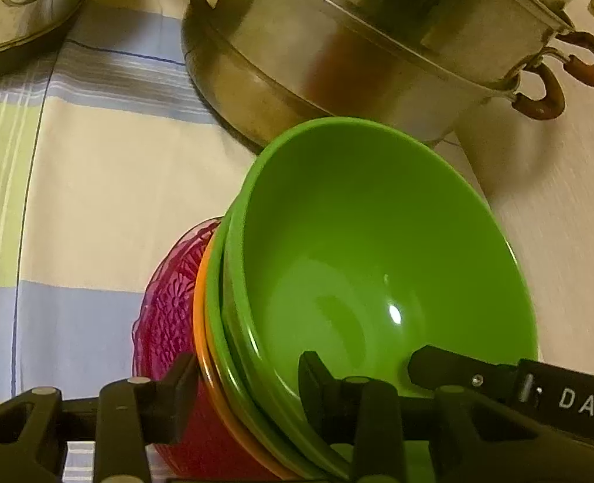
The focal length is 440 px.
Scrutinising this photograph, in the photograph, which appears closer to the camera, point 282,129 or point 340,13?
point 340,13

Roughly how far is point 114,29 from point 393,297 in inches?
13.32

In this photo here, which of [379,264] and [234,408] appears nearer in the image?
[234,408]

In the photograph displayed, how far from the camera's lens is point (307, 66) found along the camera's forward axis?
272 millimetres

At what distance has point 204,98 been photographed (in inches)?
13.90

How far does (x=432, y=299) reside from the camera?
218 millimetres

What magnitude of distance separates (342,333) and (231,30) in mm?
213

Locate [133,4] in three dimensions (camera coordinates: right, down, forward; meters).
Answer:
(-0.160, -0.245, 0.378)

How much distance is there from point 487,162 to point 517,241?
0.108 metres

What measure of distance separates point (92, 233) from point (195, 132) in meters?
0.122

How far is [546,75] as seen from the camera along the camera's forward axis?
1.103 feet

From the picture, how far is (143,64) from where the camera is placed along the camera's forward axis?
1.122ft

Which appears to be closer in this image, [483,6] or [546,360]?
[483,6]

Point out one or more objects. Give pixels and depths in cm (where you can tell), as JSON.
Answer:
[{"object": "orange bowl", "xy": [201, 329]}, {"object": "magenta patterned glass bowl", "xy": [168, 329]}, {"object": "tall steel steamer pot", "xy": [379, 2], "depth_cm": 22.9}, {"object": "green bowl", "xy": [379, 248], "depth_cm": 21.9}]

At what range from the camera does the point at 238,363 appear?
0.411ft

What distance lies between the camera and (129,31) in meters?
0.355

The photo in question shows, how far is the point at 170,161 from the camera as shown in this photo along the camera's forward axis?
305 millimetres

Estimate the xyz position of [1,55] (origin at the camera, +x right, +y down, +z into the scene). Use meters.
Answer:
(-0.217, -0.144, 0.251)
